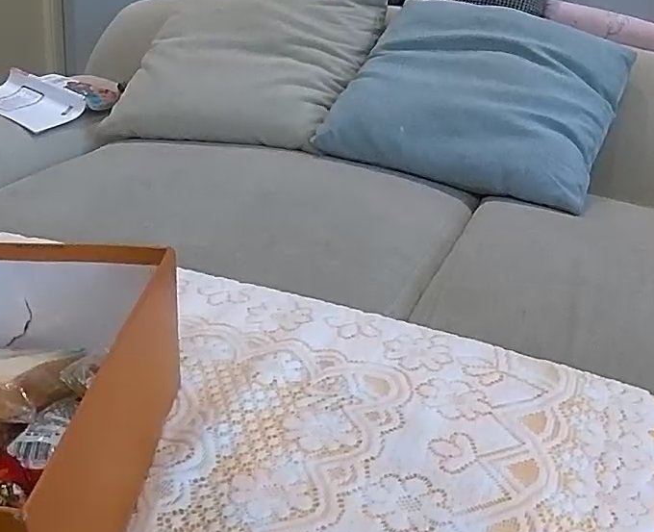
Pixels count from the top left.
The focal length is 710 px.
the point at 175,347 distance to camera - 530 mm
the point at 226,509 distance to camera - 432 mm
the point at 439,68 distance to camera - 1168 mm
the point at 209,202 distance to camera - 968 mm
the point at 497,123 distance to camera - 1060 mm
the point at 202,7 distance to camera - 1369 mm
